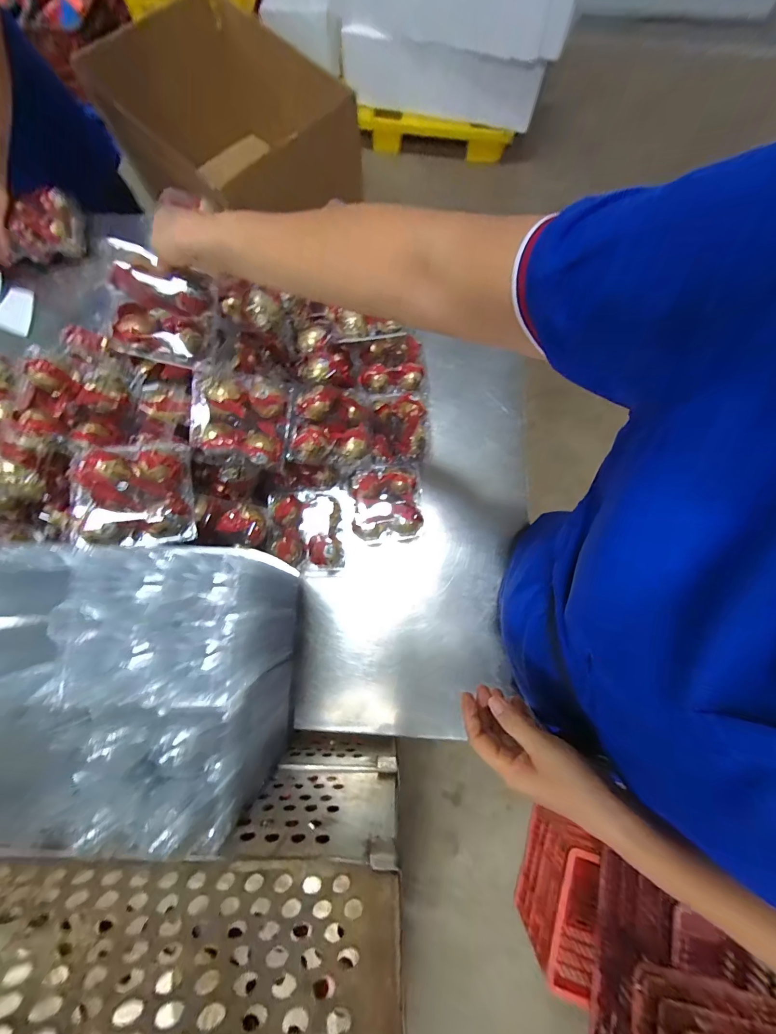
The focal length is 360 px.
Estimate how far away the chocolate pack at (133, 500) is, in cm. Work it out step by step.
Opposite edges: (70, 494), (193, 494)
Actual size ~ 13.9 cm
Size in pixels = 193 - 70 = 123 px
Depth = focal length * actual size / size in pixels = 360 * 13.9 / 123 = 40.7 cm
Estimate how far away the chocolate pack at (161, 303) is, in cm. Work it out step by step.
Opposite edges: (136, 244), (137, 357)
Actual size ~ 13.8 cm
Size in pixels = sqrt((137 - 136)**2 + (357 - 244)**2) = 113 px
Depth = focal length * actual size / size in pixels = 360 * 13.8 / 113 = 44.0 cm
